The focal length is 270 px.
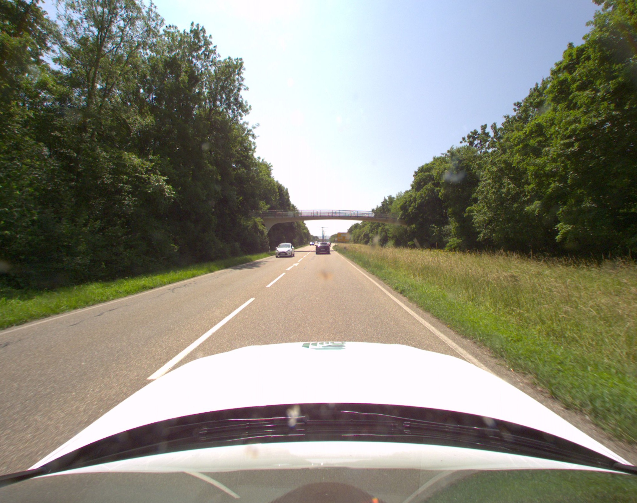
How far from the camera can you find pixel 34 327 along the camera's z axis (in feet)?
17.5

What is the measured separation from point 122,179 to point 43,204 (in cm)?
376

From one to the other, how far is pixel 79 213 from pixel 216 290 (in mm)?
9094

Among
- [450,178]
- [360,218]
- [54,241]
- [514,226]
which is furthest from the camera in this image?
[360,218]

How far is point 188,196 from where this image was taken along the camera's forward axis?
59.5 ft

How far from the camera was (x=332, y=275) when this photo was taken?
39.3 feet

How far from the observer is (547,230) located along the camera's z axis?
76.7 feet

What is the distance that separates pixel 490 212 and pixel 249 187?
27542mm

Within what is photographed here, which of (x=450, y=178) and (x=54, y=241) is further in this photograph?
(x=450, y=178)

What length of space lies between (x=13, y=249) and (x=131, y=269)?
518 centimetres

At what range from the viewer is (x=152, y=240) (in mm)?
15558

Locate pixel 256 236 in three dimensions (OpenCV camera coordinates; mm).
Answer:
(-8878, -2170, 38094)

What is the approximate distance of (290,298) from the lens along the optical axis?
293 inches

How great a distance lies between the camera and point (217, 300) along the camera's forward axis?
751cm

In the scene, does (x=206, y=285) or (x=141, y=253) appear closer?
(x=206, y=285)

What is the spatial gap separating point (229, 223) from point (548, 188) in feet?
95.9

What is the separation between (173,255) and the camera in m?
18.0

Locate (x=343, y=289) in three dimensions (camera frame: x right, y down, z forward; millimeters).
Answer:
(793, 1191, 8629)

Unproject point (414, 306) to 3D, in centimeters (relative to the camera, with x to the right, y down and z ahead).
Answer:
(222, 126, 625)

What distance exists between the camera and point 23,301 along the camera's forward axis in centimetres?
681

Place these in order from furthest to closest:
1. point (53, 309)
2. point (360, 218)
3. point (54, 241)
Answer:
point (360, 218) → point (54, 241) → point (53, 309)

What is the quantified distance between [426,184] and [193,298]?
118 feet
